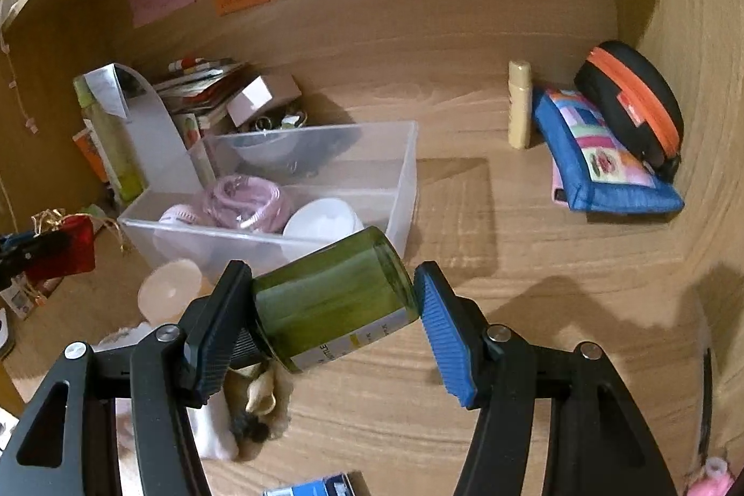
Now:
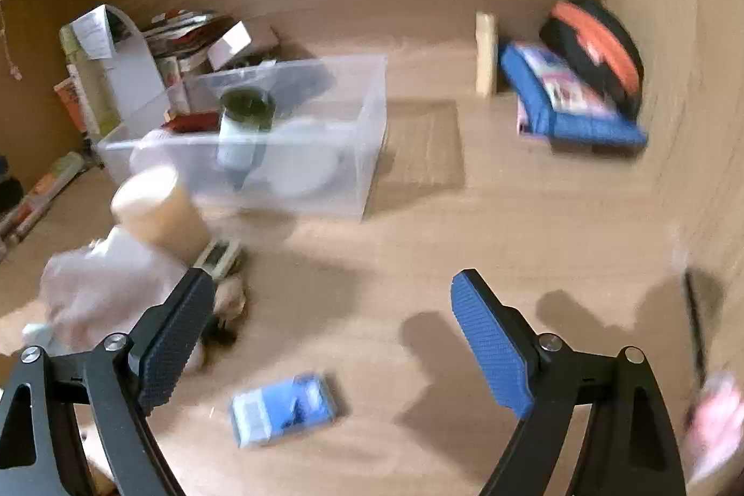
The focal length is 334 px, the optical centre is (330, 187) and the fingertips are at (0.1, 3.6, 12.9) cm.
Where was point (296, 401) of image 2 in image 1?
out of view
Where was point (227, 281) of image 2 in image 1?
[258, 380]
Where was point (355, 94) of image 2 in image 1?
[383, 155]
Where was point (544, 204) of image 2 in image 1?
[576, 288]
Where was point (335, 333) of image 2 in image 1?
[361, 430]
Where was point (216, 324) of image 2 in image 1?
[250, 419]
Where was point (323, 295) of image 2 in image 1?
[351, 392]
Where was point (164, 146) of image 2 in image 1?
[186, 233]
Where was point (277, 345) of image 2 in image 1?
[307, 443]
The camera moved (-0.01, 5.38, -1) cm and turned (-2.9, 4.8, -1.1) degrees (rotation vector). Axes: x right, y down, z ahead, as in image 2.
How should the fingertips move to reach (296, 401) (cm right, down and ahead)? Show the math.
In image 1: out of view, so can't triangulate
Estimated depth ~ 13.5 cm
Right of the camera ~ -1.6 cm
Down from the camera ~ 10.3 cm
From the fingertips = (right, down, depth) - fingertips = (-1.6, 10.3, 13.5) - (0.1, 3.6, 12.9) = (-1.7, 6.7, 0.6) cm
Between the fingers? no
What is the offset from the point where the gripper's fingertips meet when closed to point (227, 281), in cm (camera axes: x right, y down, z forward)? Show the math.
In image 1: (258, 380)
Lens distortion: too large to triangulate
Estimated depth ~ 19.6 cm
Right of the camera ~ -6.5 cm
Down from the camera ~ 5.9 cm
From the fingertips = (right, down, depth) - fingertips = (-6.5, 5.9, 19.6) - (0.1, 3.6, 12.9) = (-6.6, 2.3, 6.7) cm
Between the fingers? no
